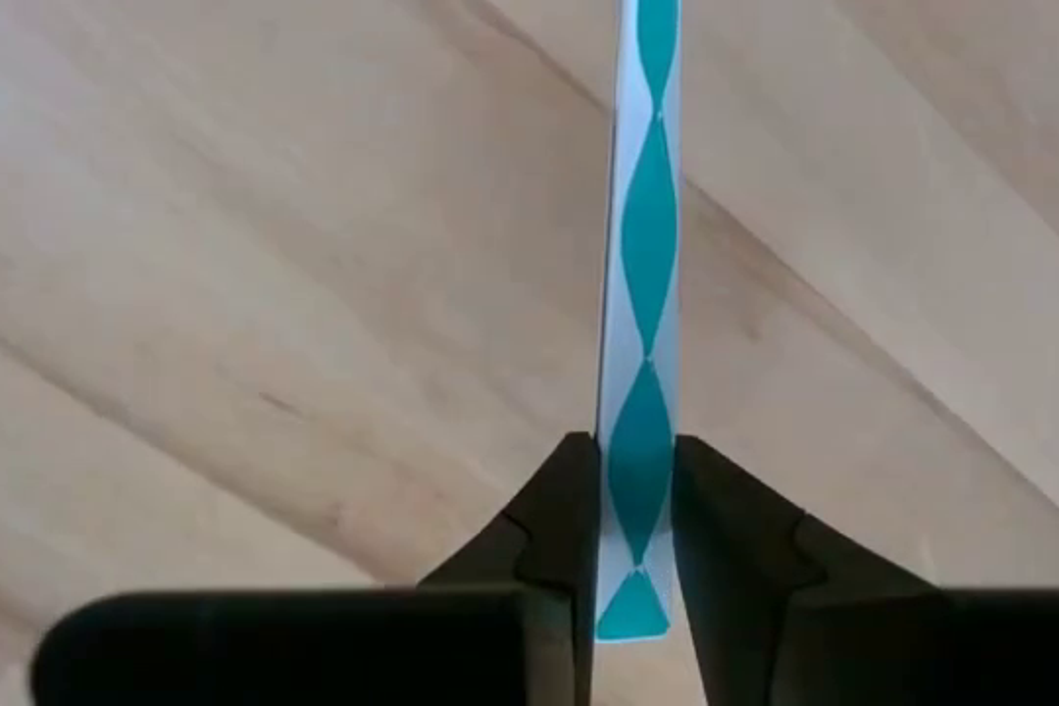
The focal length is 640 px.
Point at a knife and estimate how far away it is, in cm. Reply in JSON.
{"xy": [636, 353], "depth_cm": 9.5}
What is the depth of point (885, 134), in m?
0.141
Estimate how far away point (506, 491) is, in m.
0.170
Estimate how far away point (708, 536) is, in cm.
7.9
